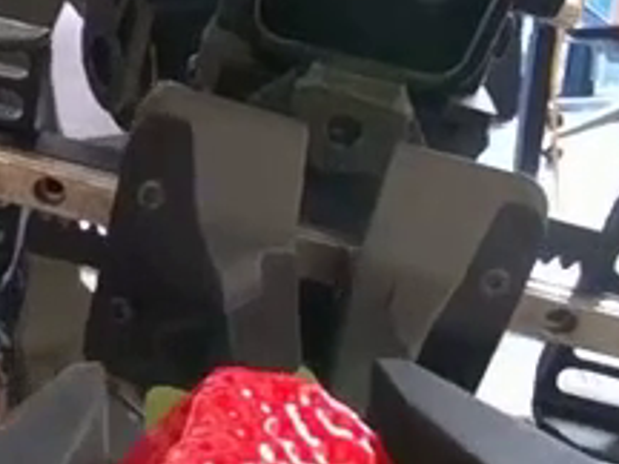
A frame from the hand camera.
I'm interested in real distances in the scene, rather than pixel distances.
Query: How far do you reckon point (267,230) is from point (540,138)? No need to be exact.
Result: 2661 mm
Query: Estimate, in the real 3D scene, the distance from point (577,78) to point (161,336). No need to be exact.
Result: 3770 mm
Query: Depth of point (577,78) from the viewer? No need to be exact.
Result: 3743 mm
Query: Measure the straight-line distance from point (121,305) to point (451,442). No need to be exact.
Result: 94 mm
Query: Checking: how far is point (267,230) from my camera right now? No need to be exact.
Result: 156 mm
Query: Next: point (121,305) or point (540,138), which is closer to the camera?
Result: point (121,305)
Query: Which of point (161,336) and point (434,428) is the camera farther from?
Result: point (161,336)
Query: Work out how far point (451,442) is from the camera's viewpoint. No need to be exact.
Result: 87 mm
